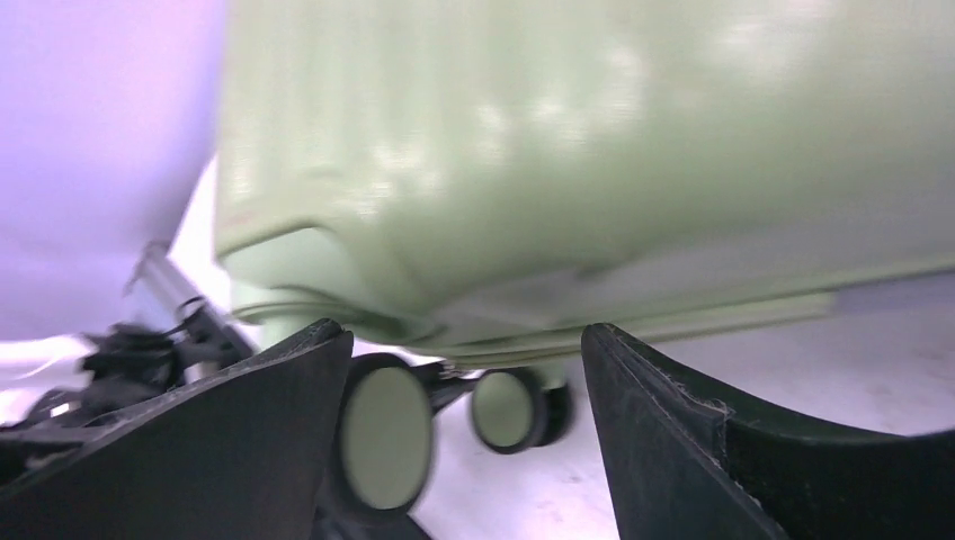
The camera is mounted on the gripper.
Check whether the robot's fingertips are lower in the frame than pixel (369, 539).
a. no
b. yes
a

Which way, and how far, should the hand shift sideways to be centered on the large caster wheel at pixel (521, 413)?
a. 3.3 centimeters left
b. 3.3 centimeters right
b

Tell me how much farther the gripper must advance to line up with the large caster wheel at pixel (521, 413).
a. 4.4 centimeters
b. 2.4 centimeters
a

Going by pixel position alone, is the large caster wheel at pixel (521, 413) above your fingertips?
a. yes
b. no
b

